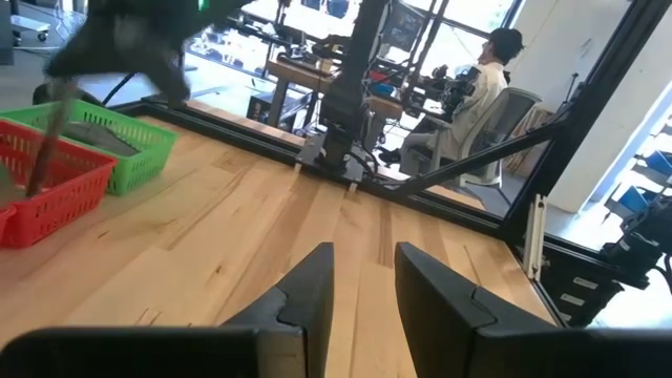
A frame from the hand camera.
Question: If the camera pans steadily, which direction, left or right, makes the green tray at pixel (152, 156) drop out of view soonest?
A) right B) left
Answer: A)

Question: If this photo were rotated 180 degrees, which side would the red tray at pixel (47, 218) be on, right or left?
A) right B) left
Answer: A)

Question: Pushing the green tray at pixel (152, 156) from its left side in the image, would it travel toward the edge or the middle of the photo?
A) the edge B) the middle
Answer: B)

